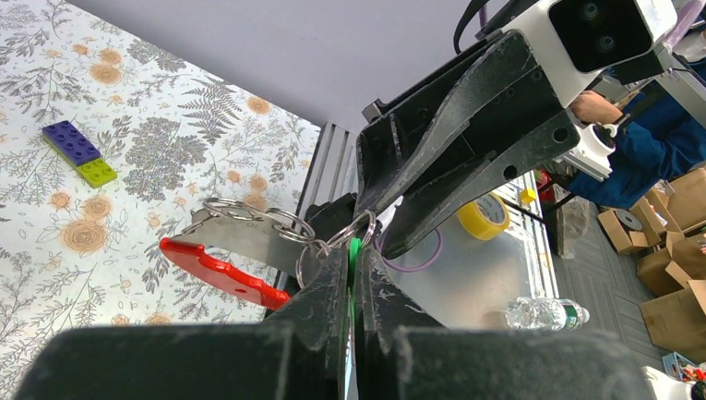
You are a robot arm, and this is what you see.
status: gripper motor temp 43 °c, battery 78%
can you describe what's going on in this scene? a black gripper in the foreground is holding something with metal rings and a red-edged piece attached, and another black and white robot gripper is reaching in close to it. on the left there's a surface with a floral pattern and a couple of toy bricks on it. in the background on the right there's someone in dark blue and some cardboard boxes on the floor.
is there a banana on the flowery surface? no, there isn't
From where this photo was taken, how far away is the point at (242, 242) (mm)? 196 mm
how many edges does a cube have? 12 edges
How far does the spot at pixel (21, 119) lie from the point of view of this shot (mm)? 515 mm
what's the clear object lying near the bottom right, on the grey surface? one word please bottle
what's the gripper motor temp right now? 43 °c
